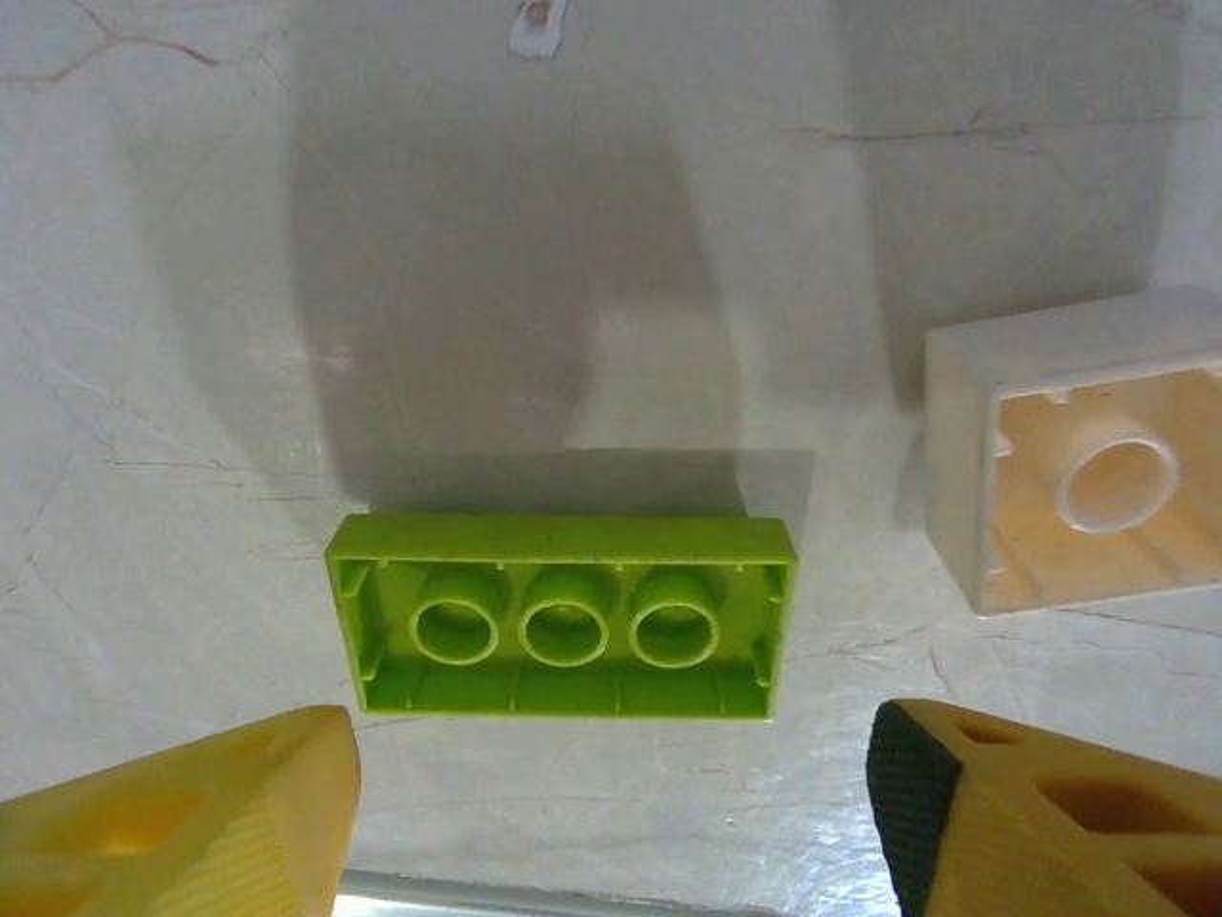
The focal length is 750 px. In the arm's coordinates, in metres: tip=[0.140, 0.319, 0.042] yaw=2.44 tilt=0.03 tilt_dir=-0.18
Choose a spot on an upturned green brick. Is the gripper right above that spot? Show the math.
Upturned green brick: pixel (566, 616)
Spot straight below the gripper: (616, 645)
Offset right in the image ≈ -0.008 m
Offset up in the image ≈ 0.001 m
Image right, in the arm's axes = (cos(yaw), sin(yaw)) = (cos(2.44), sin(2.44)) = (-0.764, 0.645)
Image up, in the arm's axes = (-sin(yaw), cos(yaw)) = (-0.645, -0.764)
Move = offset right × image right + offset up × image up = -0.008 × (-0.764, 0.645) + 0.001 × (-0.645, -0.764) = (0.005, -0.006) m
Target = tip + move = (0.140, 0.319) + (0.005, -0.006) = (0.145, 0.313) m
Length of the move = √(0.005² + (-0.006)²) = 0.008 m
Lined up (within 0.02 m)? 0.008 < 0.02, so yes
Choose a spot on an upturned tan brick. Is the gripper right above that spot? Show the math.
Upturned tan brick: pixel (1089, 459)
Spot straight below the gripper: (616, 645)
Offset right in the image ≈ 0.053 m
Offset up in the image ≈ 0.035 m
Image right, in the arm's axes = (cos(yaw), sin(yaw)) = (cos(2.44), sin(2.44)) = (-0.764, 0.645)
Image up, in the arm's axes = (-sin(yaw), cos(yaw)) = (-0.645, -0.764)
Move = offset right × image right + offset up × image up = 0.053 × (-0.764, 0.645) + 0.035 × (-0.645, -0.764) = (-0.063, 0.007) m
Target = tip + move = (0.140, 0.319) + (-0.063, 0.007) = (0.077, 0.326) m
Length of the move = √((-0.063)² + 0.007²) = 0.063 m
Lined up (within 0.02 m)? 0.063 ≥ 0.02, so no
